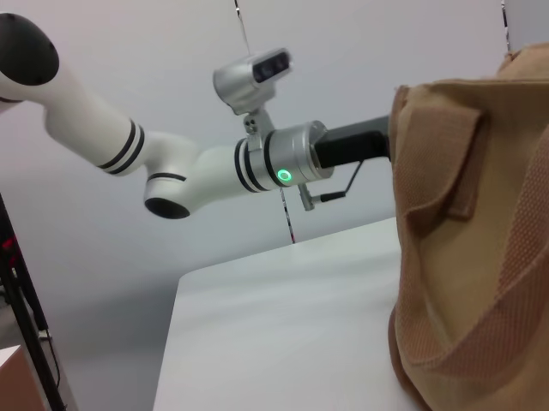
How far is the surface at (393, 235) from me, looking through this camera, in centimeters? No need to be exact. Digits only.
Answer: 78
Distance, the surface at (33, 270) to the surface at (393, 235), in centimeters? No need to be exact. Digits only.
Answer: 56
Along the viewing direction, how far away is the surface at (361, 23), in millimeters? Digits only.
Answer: 820
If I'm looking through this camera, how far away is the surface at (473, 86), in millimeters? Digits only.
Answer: 300
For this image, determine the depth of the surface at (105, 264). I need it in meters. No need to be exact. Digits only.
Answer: 0.84
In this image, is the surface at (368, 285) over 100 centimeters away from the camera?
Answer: No.
